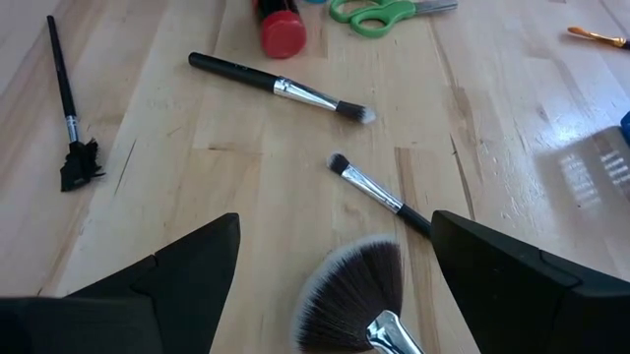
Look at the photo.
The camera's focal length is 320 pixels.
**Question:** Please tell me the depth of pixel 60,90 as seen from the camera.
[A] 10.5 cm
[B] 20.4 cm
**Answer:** B

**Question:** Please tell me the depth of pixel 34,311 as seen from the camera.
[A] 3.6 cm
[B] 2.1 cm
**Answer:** A

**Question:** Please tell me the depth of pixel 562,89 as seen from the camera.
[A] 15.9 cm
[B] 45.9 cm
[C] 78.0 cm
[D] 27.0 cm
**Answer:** D

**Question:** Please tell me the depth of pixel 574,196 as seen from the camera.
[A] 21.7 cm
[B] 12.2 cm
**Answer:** A

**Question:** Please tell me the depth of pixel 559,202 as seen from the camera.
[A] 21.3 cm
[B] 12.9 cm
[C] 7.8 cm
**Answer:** A

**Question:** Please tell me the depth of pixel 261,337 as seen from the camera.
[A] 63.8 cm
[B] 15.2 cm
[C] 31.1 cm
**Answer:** B

